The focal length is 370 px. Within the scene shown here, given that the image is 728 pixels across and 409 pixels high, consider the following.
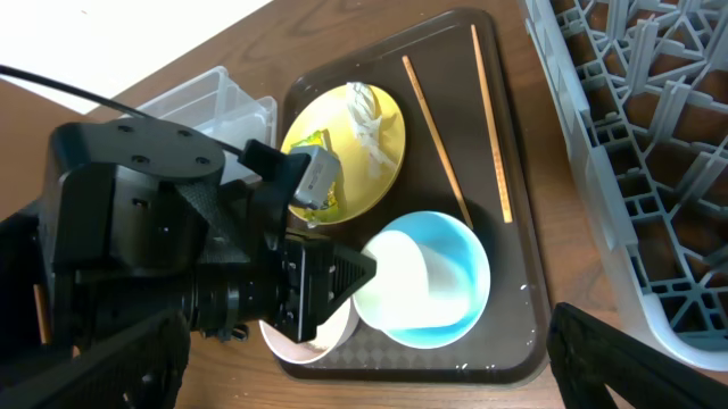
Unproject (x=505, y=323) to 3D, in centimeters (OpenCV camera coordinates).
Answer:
(12.7, 10.6, 32.2)

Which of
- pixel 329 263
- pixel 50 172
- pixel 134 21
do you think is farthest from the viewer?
pixel 134 21

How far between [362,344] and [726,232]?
31.3 cm

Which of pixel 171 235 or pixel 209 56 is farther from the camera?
pixel 209 56

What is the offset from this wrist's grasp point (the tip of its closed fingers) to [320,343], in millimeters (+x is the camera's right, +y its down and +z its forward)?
(-43, 116, 299)

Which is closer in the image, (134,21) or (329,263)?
(329,263)

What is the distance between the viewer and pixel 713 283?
258 mm

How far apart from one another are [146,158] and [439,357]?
295 mm

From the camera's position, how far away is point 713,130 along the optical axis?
28.3cm

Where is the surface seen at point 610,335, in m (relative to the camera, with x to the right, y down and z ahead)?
(0.050, 0.027, 0.074)

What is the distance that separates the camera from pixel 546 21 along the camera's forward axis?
281 millimetres

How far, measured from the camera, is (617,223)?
0.722 ft

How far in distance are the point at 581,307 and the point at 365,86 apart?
32.0 cm

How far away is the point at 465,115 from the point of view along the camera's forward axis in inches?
15.66

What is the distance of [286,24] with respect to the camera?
2.023ft

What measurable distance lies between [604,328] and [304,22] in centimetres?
62.3

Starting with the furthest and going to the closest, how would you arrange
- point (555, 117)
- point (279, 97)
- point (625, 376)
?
point (279, 97) > point (555, 117) > point (625, 376)

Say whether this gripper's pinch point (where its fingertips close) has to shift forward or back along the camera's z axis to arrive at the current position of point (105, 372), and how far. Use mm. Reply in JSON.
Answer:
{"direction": "back", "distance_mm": 26}

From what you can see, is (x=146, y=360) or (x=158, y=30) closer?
(x=146, y=360)

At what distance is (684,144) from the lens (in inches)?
11.19

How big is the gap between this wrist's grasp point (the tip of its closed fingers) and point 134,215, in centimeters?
12.7

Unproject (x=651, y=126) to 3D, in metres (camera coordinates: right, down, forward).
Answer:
(0.230, -0.060, 0.290)

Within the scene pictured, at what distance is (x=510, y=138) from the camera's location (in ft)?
1.20

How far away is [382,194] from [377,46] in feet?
0.68

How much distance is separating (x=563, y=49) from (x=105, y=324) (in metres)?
0.33

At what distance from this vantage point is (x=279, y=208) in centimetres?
23.7

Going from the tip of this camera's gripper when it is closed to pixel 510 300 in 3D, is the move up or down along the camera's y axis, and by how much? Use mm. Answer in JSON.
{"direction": "down", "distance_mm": 52}
